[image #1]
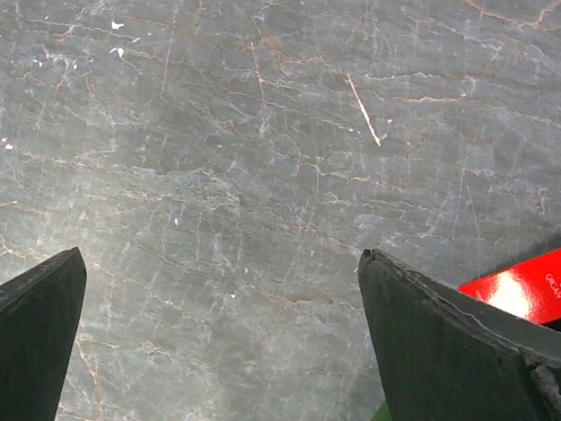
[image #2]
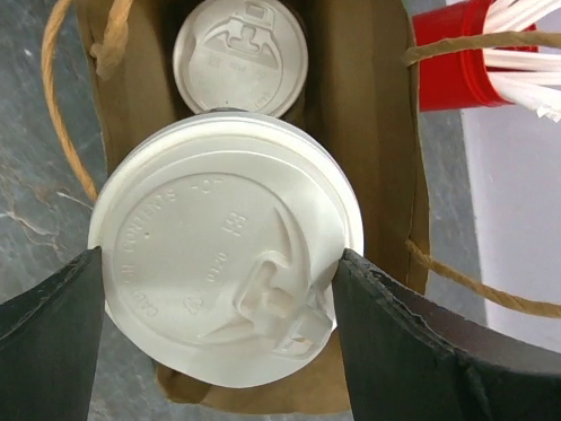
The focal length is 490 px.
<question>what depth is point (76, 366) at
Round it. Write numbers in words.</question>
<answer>eleven centimetres</answer>
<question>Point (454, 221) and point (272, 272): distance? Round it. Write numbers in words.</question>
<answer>sixty-two centimetres</answer>
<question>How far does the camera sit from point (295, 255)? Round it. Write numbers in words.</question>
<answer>fifteen centimetres</answer>
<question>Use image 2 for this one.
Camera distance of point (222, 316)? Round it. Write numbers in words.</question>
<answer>fifteen centimetres</answer>
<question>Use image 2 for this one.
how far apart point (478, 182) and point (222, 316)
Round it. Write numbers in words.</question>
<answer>sixty-seven centimetres</answer>
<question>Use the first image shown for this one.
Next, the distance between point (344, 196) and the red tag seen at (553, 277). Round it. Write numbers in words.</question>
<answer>eighteen centimetres</answer>
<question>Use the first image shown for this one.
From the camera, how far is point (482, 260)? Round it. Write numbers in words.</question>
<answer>forty-three centimetres</answer>
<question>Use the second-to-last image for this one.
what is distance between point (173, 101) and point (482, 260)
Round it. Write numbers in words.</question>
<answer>thirty centimetres</answer>
